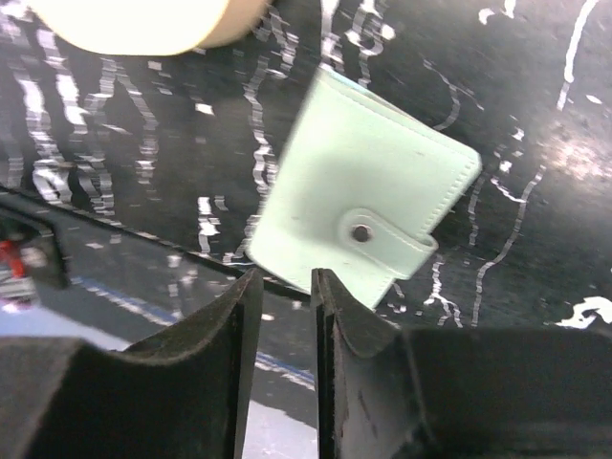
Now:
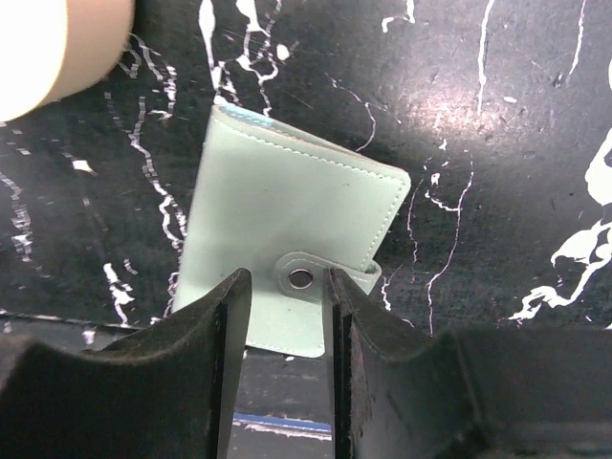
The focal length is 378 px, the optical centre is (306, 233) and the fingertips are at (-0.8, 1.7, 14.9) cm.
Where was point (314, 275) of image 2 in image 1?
[373, 234]
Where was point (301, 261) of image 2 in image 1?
[366, 217]
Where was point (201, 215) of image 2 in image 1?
[290, 161]
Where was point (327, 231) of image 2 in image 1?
[394, 195]
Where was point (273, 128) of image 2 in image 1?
[367, 95]
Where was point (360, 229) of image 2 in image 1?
[423, 198]
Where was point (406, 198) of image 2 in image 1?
[474, 181]
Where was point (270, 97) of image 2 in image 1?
[371, 71]
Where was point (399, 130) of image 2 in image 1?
[478, 115]
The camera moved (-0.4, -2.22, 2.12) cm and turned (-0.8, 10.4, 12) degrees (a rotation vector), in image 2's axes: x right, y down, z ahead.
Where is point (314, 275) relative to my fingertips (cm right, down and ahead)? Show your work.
Same point in image 1: (373, 234)
Lens distortion: small
Corrected for the turn = (373, 234) rotated by (0.8, -10.4, -12) degrees = (302, 222)
Parallax in y = 222 - 275 = -53 px
Pixels from centre = 222 - 233 = -11 px
Depth = (focal length · move down - pixels from centre · move ahead) / parallax = (378 · (-2.22) - (-11) · 2.12) / (-53) = (-839.16 - (-23.32)) / (-53) = -815.84 / (-53) = 15.4 cm
Right of the camera = (x - centre x) · depth / focal length = (314 - 306) · 15.4 / 378 = 0.3 cm
Down from the camera = (y - centre y) · depth / focal length = (275 - 233) · 15.4 / 378 = 1.7 cm
Offset = (right, down, depth) - fingertips = (0.3, 1.7, 15.4) - (-0.8, 1.7, 14.9) = (1.1, 0.0, 0.5) cm
Between the fingers? yes
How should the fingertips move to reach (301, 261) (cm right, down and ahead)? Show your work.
Same point in image 1: (366, 217)
Lens distortion: small
Corrected for the turn = (366, 217) rotated by (0.8, -10.4, -12) degrees = (292, 207)
Parallax in y = 207 - 261 = -54 px
Pixels from centre = 207 - 233 = -26 px
Depth = (focal length · move down - pixels from centre · move ahead) / parallax = (378 · (-2.22) - (-26) · 2.12) / (-54) = (-839.16 - (-55.12)) / (-54) = -784.04 / (-54) = 14.5 cm
Right of the camera = (x - centre x) · depth / focal length = (301 - 306) · 14.5 / 378 = -0.2 cm
Down from the camera = (y - centre y) · depth / focal length = (261 - 233) · 14.5 / 378 = 1.1 cm
Offset = (right, down, depth) - fingertips = (-0.2, 1.1, 14.5) - (-0.8, 1.7, 14.9) = (0.6, -0.6, -0.4) cm
Between the fingers? yes
